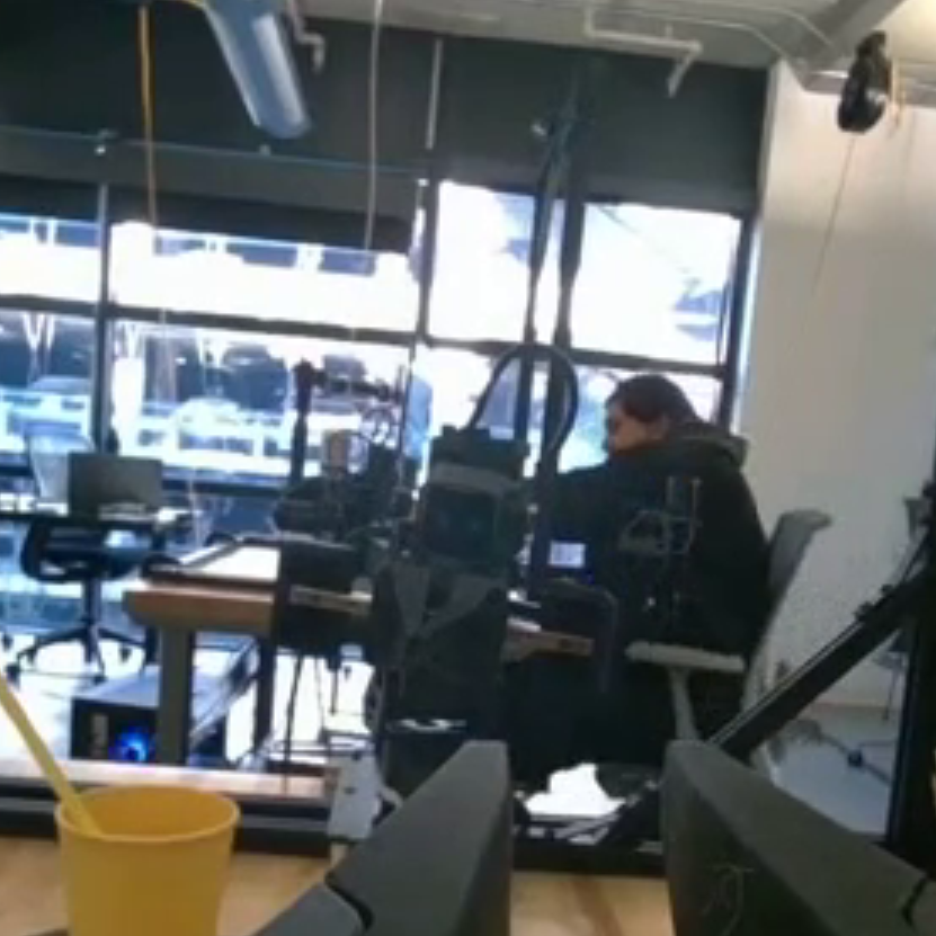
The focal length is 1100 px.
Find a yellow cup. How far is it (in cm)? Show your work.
Pixel: (143, 866)
Edges: (65, 897), (221, 897)
Apparent size = 221 - 65 = 156 px
Actual size: about 6.8 cm
Distance from the camera = focal length * actual size / apparent size = 1100 * 6.8 / 156 = 47.9 cm
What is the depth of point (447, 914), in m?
0.070
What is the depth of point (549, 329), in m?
4.457
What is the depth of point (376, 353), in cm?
447.1
